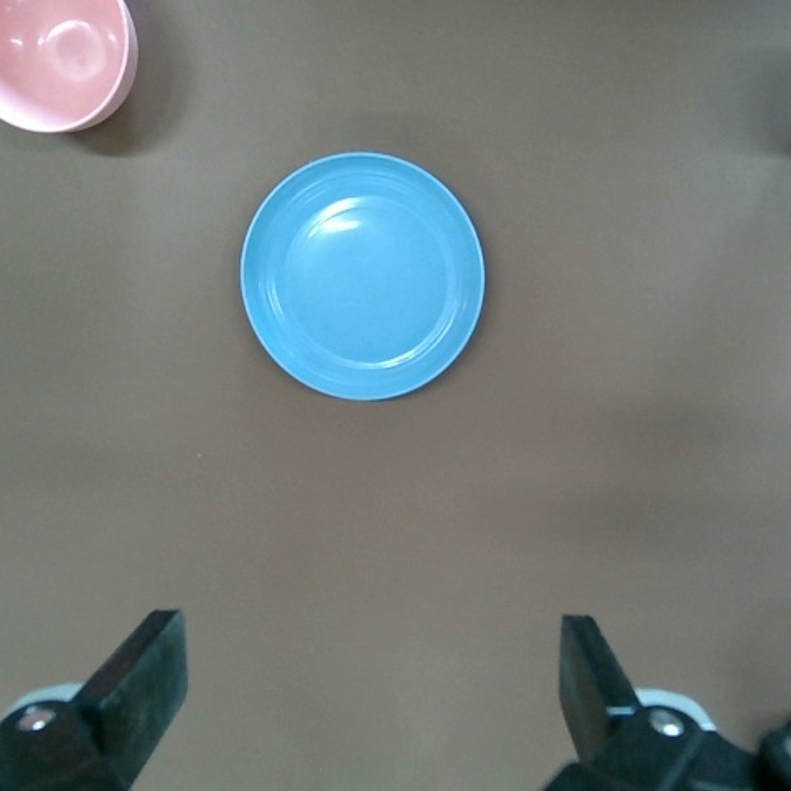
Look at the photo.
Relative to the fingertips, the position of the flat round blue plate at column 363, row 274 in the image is higher.
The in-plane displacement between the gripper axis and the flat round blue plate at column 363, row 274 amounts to 0.034 m to the left and 0.119 m up.
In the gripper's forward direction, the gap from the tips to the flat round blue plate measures 0.386 m.
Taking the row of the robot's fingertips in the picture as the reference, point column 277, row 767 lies below it.
